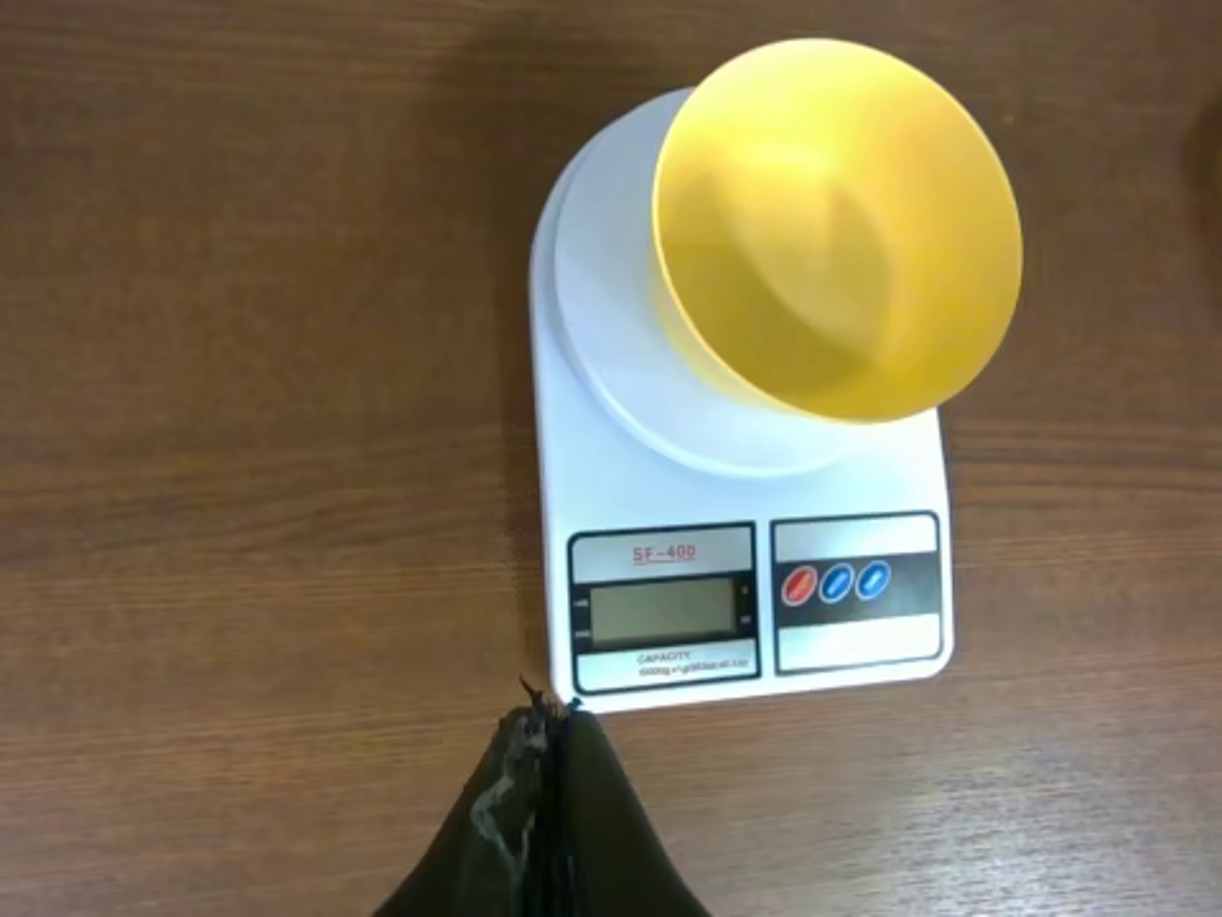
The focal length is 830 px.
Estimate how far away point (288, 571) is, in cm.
28.4
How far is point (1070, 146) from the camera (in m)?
0.372
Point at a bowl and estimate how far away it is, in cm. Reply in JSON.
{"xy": [841, 230], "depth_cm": 29.2}
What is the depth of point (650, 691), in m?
0.286
